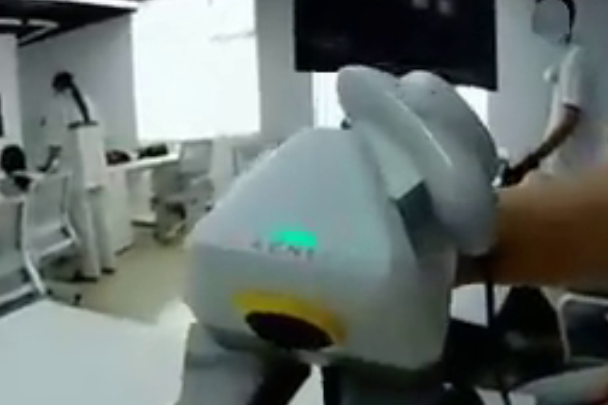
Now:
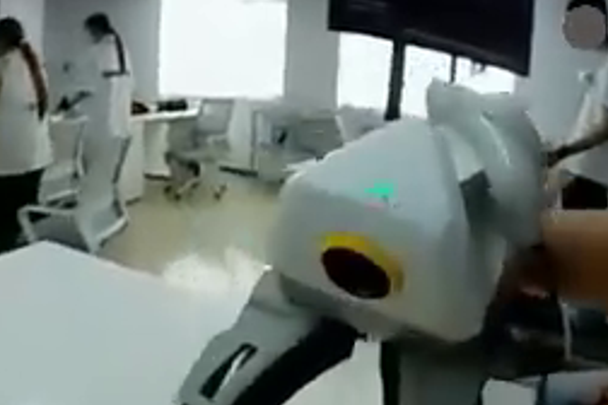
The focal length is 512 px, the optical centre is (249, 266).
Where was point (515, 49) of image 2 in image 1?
[481, 64]
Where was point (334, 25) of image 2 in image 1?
[301, 59]
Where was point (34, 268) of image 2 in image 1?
[30, 328]
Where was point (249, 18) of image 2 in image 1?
[221, 55]
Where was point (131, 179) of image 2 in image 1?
[119, 228]
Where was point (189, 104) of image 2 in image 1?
[169, 149]
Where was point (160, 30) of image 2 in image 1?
[134, 76]
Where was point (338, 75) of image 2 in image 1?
[314, 105]
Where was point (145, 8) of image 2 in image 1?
[118, 56]
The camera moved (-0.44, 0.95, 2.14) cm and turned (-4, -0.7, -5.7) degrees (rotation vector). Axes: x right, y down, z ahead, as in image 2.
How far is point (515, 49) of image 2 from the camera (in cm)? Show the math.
Match in image 1: (481, 64)
Lens distortion: too large to triangulate
Depth by eye ≈ 94.8 cm
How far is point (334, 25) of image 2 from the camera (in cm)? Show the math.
Match in image 1: (301, 59)
Lens distortion: too large to triangulate
Depth by eye ≈ 71.1 cm
